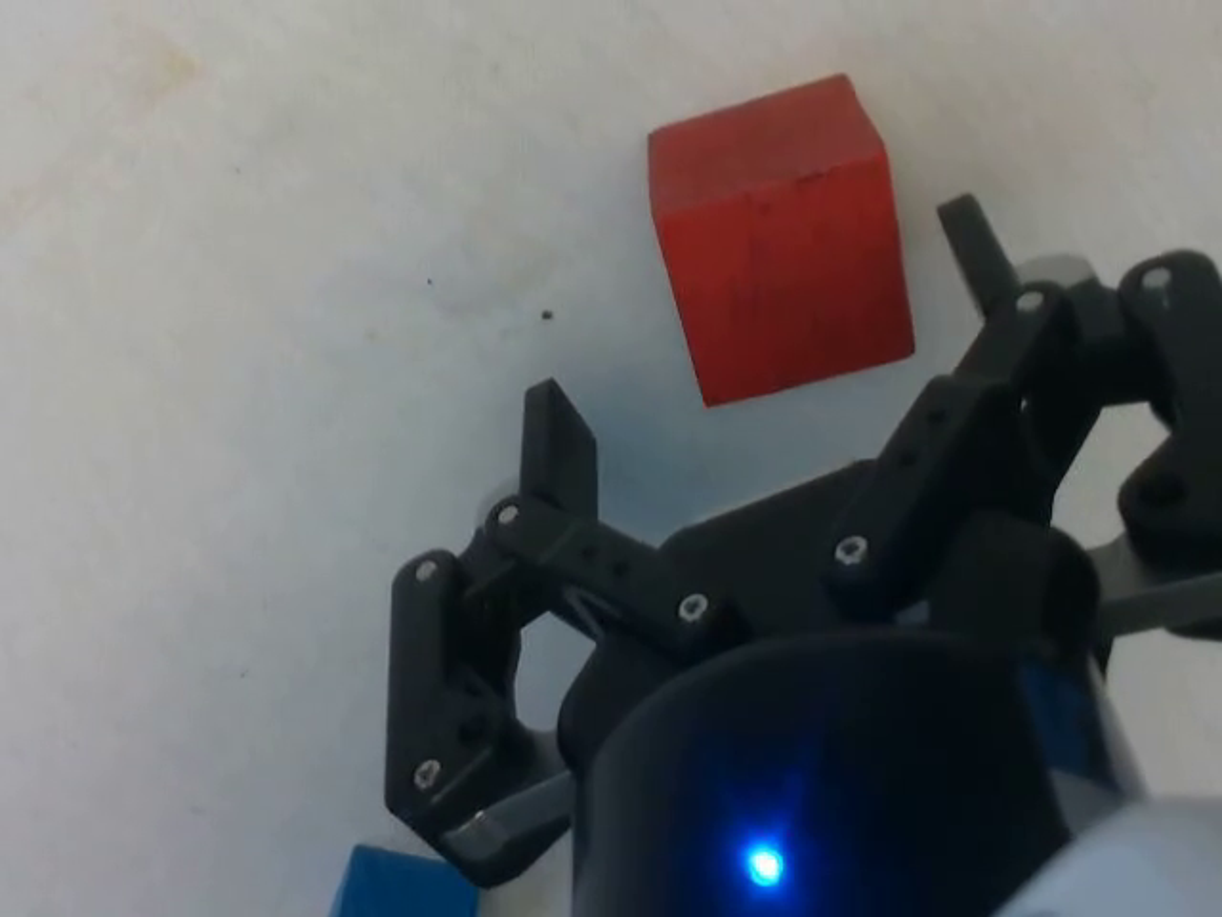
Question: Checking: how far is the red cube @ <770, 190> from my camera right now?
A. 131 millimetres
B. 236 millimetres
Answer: B

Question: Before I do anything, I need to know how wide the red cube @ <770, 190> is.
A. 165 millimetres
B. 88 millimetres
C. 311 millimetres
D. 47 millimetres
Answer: D

